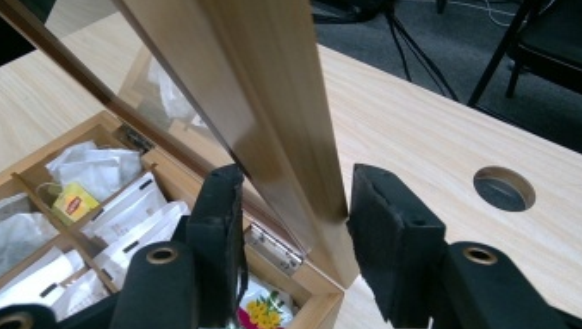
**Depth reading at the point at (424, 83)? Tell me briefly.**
1445 millimeters, roughly.

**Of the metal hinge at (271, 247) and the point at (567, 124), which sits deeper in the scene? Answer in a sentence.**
The farther one is the point at (567, 124).

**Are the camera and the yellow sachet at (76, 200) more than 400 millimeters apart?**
No.

